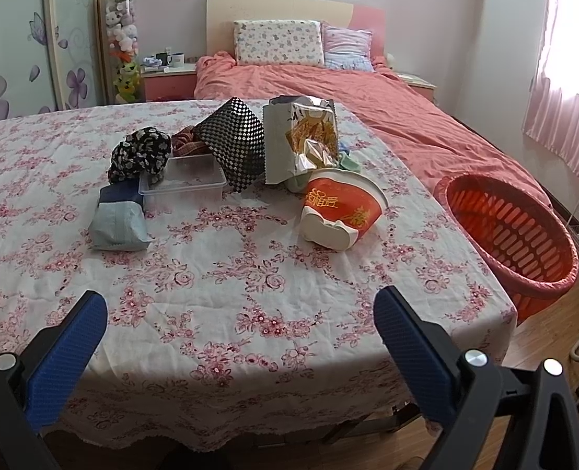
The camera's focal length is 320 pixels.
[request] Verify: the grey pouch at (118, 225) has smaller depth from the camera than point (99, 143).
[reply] yes
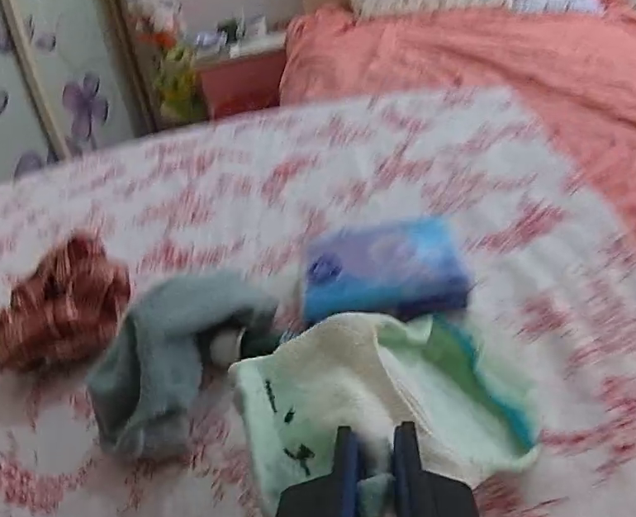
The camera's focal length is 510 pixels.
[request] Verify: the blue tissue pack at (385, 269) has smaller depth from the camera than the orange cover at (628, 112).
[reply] yes
